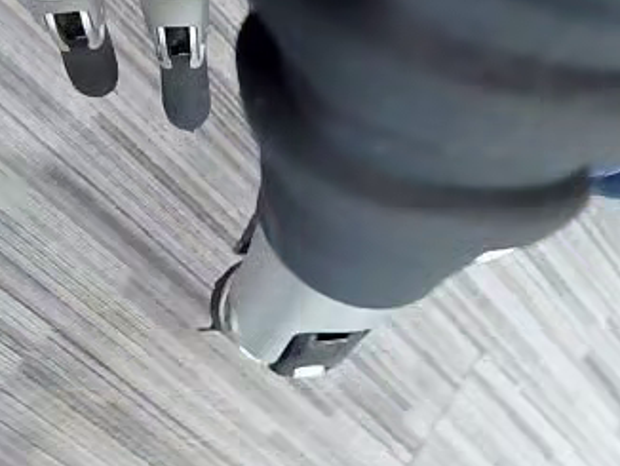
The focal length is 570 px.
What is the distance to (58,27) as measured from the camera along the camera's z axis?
16.5 cm

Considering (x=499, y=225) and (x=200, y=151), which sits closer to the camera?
(x=499, y=225)

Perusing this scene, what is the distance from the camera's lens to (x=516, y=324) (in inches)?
32.88

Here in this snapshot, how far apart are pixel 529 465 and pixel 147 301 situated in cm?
60.6

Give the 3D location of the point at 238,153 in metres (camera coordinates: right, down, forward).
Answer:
(-0.079, -0.088, 0.619)

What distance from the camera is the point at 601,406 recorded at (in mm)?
921

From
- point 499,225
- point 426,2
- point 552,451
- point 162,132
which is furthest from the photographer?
point 552,451

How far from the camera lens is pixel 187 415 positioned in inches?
25.21

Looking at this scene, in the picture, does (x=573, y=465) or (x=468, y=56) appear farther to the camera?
(x=573, y=465)

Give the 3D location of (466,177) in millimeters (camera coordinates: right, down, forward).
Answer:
(25, -9, 97)

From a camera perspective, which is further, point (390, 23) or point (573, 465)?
point (573, 465)

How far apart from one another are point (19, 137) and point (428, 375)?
1.875 ft

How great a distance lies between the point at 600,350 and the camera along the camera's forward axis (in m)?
0.908

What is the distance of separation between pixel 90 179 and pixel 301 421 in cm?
37.8

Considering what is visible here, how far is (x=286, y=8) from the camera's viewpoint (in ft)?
0.234

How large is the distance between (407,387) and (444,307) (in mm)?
113

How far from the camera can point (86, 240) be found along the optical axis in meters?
0.563

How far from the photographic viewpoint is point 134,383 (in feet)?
1.996

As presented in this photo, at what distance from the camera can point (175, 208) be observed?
1.961 feet

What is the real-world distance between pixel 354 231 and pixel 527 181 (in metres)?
0.031

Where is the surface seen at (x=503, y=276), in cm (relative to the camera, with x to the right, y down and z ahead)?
(25.9, 5.7, 81.6)

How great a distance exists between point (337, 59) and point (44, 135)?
529 millimetres

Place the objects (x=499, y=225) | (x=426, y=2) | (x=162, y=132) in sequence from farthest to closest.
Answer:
(x=162, y=132) → (x=499, y=225) → (x=426, y=2)
